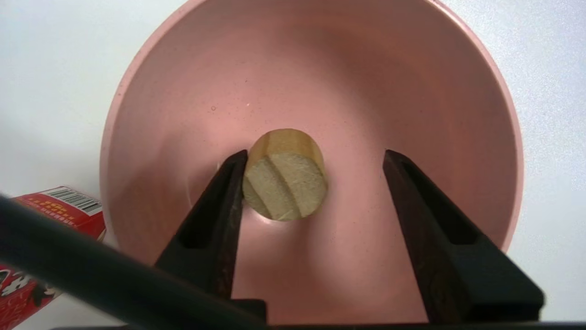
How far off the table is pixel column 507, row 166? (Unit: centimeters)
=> 7.3
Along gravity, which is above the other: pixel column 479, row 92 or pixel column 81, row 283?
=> pixel column 81, row 283
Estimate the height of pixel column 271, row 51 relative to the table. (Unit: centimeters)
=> 3.5
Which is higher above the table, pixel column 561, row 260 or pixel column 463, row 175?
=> pixel column 463, row 175
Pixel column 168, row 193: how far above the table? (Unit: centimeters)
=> 4.2
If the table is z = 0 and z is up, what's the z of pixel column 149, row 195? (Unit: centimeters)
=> 5.4
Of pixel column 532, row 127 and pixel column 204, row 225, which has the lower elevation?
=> pixel column 532, row 127
